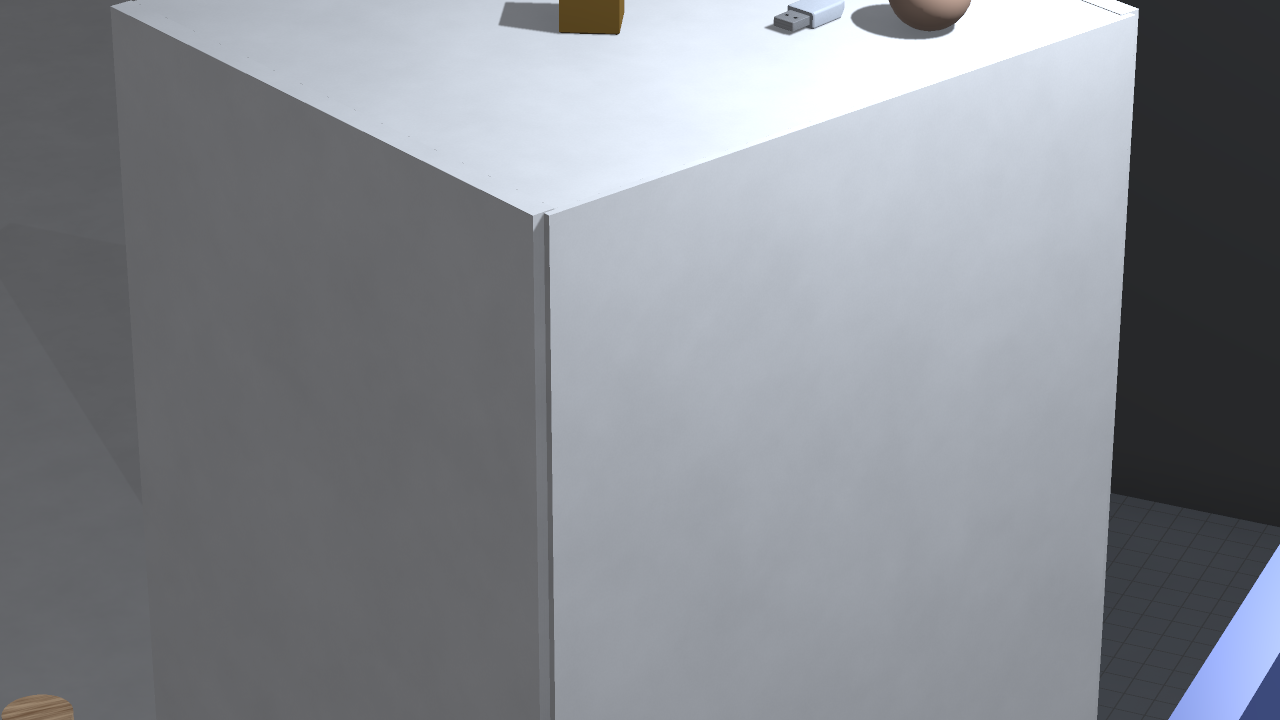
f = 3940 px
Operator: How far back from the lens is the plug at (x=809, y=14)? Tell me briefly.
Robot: The scene depth at the plug at (x=809, y=14) is 6.0 ft.
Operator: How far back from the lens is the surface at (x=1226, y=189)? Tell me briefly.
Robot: The scene depth at the surface at (x=1226, y=189) is 7.8 ft.
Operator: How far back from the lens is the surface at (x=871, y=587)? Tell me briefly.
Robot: The scene depth at the surface at (x=871, y=587) is 6.1 ft.
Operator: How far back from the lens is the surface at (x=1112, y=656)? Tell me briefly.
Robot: The scene depth at the surface at (x=1112, y=656) is 7.6 ft.
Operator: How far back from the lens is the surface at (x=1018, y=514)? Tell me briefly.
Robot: The scene depth at the surface at (x=1018, y=514) is 6.3 ft.
